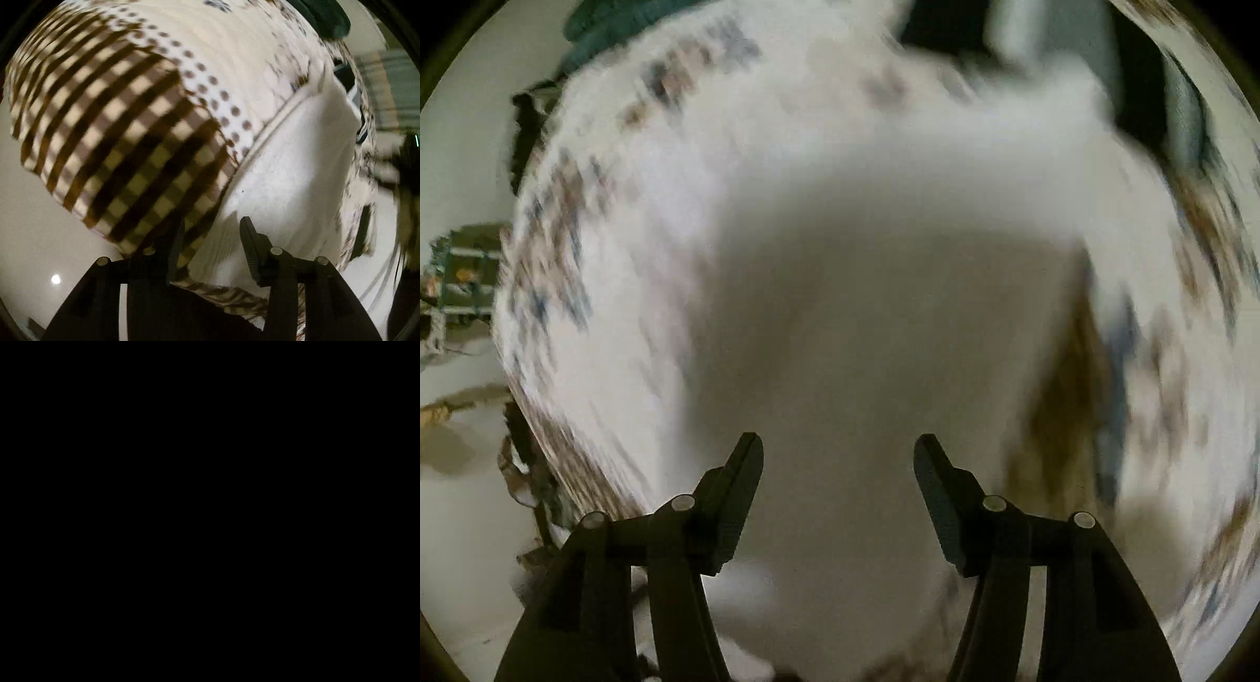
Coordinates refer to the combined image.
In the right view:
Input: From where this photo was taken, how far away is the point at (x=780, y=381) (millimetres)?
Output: 160 millimetres.
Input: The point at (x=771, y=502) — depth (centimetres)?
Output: 16.4 centimetres.
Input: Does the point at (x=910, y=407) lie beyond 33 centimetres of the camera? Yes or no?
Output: No.
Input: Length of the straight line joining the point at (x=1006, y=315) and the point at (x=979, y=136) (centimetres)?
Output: 9.3 centimetres.
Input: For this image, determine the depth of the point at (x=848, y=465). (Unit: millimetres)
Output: 153 millimetres.
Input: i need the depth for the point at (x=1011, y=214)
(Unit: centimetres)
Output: 12.8 centimetres.
